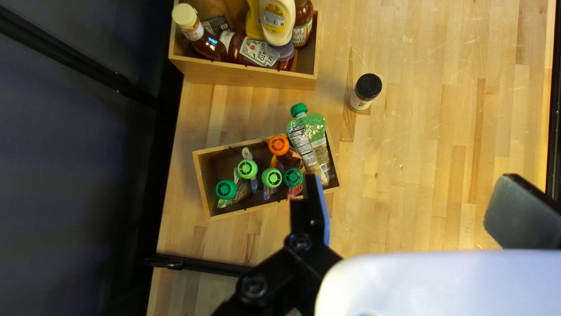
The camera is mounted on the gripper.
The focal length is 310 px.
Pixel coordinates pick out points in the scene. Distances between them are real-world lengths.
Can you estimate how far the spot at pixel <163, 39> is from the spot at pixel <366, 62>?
~584 mm.
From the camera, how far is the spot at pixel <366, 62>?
~655 mm.
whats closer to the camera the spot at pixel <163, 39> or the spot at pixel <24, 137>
The spot at pixel <24, 137>.
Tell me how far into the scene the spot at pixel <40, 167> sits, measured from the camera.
~547 mm.
